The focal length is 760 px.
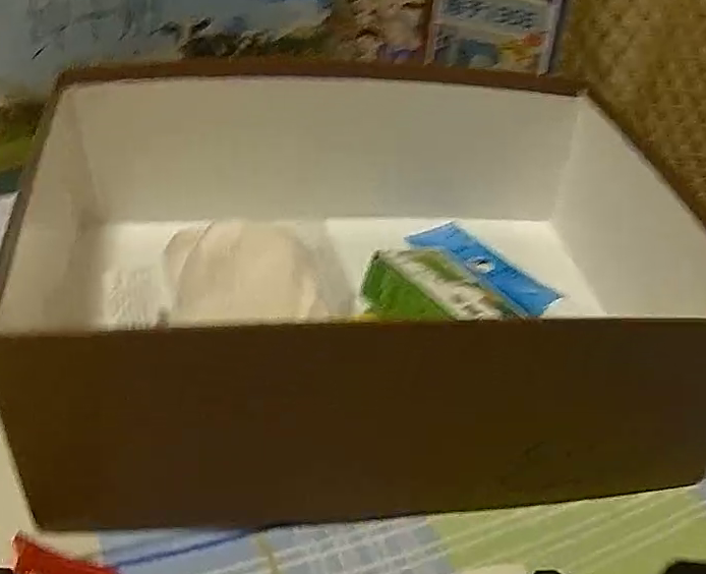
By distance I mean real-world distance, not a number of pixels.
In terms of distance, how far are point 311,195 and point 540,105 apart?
165 millimetres

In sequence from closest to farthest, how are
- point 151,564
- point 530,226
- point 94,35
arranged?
point 151,564 < point 94,35 < point 530,226

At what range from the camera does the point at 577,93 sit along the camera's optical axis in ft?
1.589

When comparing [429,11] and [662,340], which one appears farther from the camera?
[429,11]

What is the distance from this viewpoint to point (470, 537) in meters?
0.331

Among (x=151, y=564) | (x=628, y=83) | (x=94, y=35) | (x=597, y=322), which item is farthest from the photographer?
(x=628, y=83)

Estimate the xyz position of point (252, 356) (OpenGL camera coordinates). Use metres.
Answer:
(-0.034, -0.023, -0.255)

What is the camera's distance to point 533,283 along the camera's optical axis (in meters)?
0.460

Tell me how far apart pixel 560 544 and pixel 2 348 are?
0.256 metres

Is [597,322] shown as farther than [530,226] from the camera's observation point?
No

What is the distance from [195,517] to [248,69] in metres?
0.264

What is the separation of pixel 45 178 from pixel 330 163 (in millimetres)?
192

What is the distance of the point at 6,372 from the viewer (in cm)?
24.0

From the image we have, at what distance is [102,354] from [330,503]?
12.7 cm

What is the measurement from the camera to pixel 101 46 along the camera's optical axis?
48.2 centimetres

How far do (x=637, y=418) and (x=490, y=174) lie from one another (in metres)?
0.240

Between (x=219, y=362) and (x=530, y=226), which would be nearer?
(x=219, y=362)

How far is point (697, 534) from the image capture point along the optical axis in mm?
343

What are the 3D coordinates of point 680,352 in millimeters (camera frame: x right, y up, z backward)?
(136, -23, -295)

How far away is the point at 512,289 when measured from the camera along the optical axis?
0.454 metres

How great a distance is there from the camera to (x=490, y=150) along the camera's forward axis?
1.647ft

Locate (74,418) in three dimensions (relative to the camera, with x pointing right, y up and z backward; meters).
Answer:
(-0.101, -0.046, -0.260)

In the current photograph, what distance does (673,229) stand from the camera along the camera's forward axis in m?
0.395
